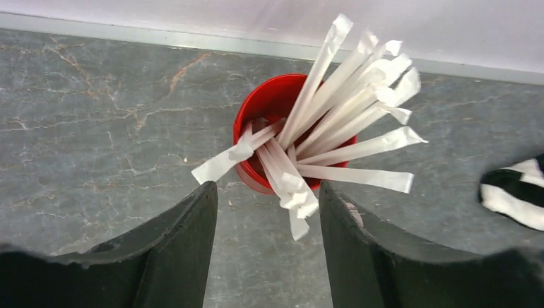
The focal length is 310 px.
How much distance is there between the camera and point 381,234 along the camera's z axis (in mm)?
83

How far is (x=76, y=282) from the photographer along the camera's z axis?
0.045m

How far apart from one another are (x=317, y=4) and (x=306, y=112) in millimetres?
161

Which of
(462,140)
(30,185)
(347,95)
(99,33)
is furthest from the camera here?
(462,140)

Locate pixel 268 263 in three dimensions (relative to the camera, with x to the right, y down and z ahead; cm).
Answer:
(-0.4, 13.9, 39.0)

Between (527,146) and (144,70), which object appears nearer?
(144,70)

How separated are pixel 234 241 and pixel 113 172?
174 millimetres

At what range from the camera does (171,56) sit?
1.338 feet

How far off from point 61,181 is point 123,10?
0.744 feet

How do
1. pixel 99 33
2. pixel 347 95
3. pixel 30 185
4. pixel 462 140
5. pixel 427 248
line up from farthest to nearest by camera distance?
pixel 462 140, pixel 99 33, pixel 30 185, pixel 347 95, pixel 427 248

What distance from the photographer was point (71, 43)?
0.391m

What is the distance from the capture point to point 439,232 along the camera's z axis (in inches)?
16.83

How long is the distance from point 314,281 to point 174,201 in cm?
20.5

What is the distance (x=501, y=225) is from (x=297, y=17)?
0.414 metres

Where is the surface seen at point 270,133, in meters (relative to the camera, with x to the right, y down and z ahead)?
(-0.002, -0.020, 0.298)

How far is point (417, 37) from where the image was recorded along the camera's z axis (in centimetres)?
41.9

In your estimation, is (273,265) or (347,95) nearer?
(347,95)

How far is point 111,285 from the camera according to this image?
0.164 ft

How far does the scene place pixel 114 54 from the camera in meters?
0.397

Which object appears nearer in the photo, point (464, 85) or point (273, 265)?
point (273, 265)

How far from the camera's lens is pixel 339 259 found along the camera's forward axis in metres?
0.103

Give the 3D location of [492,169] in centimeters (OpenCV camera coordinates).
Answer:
(32.9, 2.4, 45.3)

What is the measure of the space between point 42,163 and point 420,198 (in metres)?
0.495
